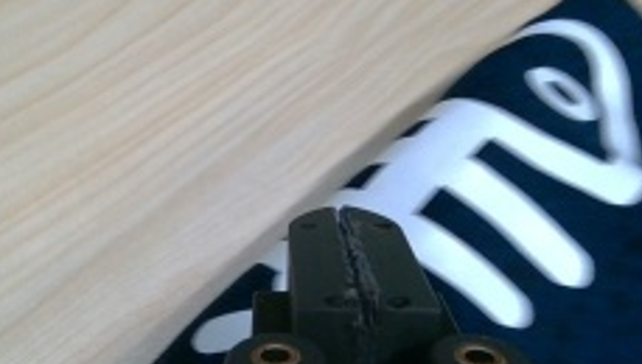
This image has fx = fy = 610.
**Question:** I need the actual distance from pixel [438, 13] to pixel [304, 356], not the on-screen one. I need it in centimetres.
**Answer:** 22.6 cm

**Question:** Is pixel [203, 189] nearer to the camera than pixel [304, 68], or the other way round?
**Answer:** pixel [203, 189]

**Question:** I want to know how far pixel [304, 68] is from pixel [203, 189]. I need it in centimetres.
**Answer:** 6.8 cm

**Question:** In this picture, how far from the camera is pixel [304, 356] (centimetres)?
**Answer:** 7.0 cm

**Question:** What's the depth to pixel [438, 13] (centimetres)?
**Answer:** 27.0 cm

